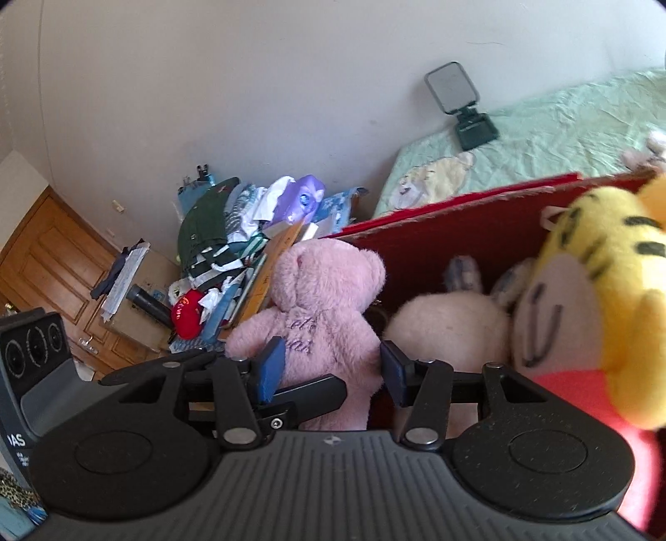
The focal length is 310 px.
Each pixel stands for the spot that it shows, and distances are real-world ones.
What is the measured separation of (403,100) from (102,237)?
2.479 m

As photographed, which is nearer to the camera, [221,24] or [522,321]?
[522,321]

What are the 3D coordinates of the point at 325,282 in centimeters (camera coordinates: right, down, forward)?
(-0.4, 0.7, 16.5)

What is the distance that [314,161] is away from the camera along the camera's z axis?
73.0 centimetres

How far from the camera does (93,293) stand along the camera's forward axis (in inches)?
43.24

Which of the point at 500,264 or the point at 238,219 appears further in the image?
the point at 238,219

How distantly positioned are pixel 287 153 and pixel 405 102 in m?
0.332

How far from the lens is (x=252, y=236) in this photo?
2.271 ft

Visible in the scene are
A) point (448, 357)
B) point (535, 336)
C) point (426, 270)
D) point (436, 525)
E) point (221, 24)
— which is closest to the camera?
point (436, 525)

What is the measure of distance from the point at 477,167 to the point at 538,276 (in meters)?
0.335

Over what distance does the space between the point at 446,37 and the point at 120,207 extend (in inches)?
65.89

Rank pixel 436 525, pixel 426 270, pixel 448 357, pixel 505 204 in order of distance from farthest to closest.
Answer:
pixel 426 270 > pixel 505 204 > pixel 448 357 > pixel 436 525

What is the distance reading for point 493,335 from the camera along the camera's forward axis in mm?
141

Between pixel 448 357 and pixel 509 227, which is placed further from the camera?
pixel 509 227

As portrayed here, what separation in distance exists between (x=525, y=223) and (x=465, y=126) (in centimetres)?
40.0

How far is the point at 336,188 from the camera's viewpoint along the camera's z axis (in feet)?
2.540

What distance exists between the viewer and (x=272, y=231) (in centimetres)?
67.0

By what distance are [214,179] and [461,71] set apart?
78.4 cm

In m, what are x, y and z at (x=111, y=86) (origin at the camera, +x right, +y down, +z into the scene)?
(-0.721, -0.593, 0.680)

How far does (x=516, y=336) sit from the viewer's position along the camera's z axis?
13.0 centimetres

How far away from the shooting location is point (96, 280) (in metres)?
1.937

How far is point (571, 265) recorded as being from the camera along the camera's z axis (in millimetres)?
97

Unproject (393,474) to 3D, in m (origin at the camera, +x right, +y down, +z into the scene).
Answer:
(0.011, 0.036, 0.046)
